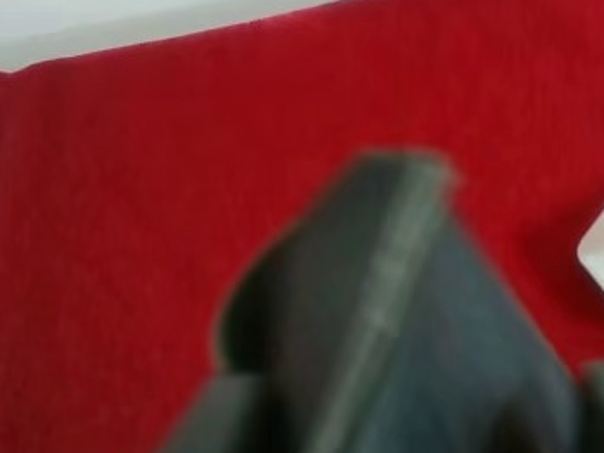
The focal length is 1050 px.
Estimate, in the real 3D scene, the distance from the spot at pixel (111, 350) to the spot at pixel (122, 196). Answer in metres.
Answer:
0.058 metres.
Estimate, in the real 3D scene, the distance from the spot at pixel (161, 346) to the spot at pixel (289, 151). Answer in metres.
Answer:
0.090 metres.
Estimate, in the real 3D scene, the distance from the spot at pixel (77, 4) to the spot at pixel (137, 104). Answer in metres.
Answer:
0.043 metres.
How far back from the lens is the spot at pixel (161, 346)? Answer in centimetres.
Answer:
34.5 centimetres.
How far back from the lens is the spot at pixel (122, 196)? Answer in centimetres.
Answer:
37.1 centimetres.
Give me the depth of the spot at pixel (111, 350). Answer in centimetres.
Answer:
34.2 centimetres.
